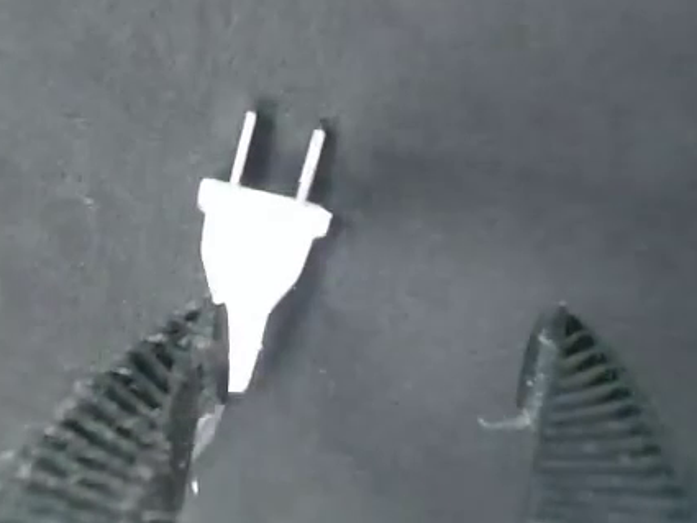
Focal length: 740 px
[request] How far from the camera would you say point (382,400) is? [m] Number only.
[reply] 0.167
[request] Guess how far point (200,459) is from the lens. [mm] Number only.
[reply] 174
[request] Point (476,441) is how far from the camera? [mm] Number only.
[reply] 174
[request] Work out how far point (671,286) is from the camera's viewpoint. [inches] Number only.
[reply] 6.1
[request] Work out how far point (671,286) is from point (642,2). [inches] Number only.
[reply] 2.3
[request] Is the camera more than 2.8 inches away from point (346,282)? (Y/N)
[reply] Y
